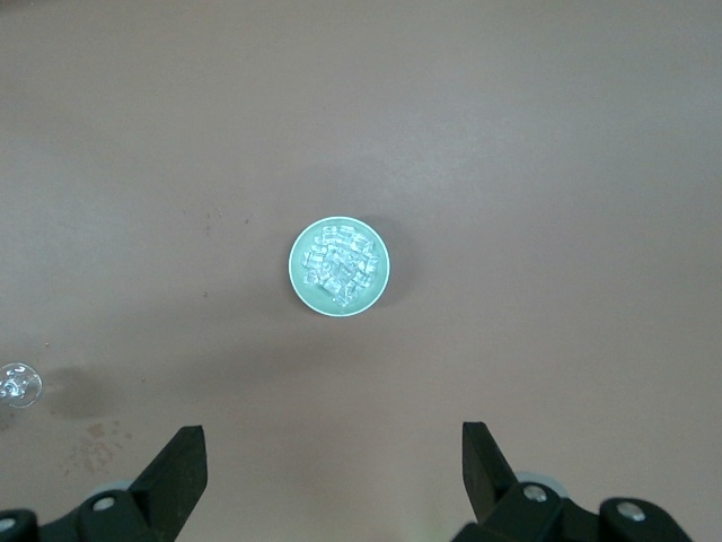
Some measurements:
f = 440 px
**Question:** How far must the fingertips go to be at the bowl at (x=340, y=267), in mm? Tell me briefly.
**Answer:** Close to 449 millimeters.

